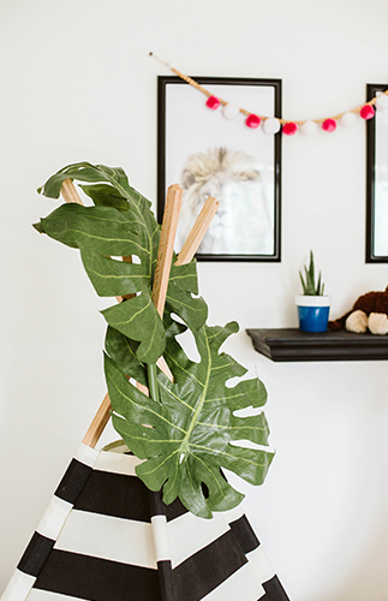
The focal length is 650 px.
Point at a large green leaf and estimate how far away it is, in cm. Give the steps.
Location: (195, 426)
Opposite edges: (168, 339), (221, 510)
Apparent size = √((221 − 168)² + (510 − 339)²) = 179 px
True size ≈ 31.8 cm
Depth = focal length × true size ÷ apparent size = 650 × 31.8 ÷ 179 = 115.5 cm
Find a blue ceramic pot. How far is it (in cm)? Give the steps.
Location: (314, 313)
Opposite edges: (311, 297), (316, 331)
Apparent size = √((316 − 311)² + (331 − 297)²) = 34 px
True size ≈ 9.4 cm
Depth = focal length × true size ÷ apparent size = 650 × 9.4 ÷ 34 = 179.7 cm
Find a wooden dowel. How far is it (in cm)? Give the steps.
Location: (166, 247)
Opposite edges: (159, 314), (175, 184)
Apparent size = √((175 − 159)² + (314 − 184)²) = 131 px
True size ≈ 22.6 cm
Depth = focal length × true size ÷ apparent size = 650 × 22.6 ÷ 131 = 112.1 cm
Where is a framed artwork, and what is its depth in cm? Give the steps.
Location: (222, 165)
Opposite edges: (201, 78), (244, 259)
Apparent size = √((244 − 201)² + (259 − 78)²) = 186 px
True size ≈ 54.5 cm
Depth = focal length × true size ÷ apparent size = 650 × 54.5 ÷ 186 = 190.5 cm
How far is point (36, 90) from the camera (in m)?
1.851
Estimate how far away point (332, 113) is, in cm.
193.8
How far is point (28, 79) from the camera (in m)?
1.848
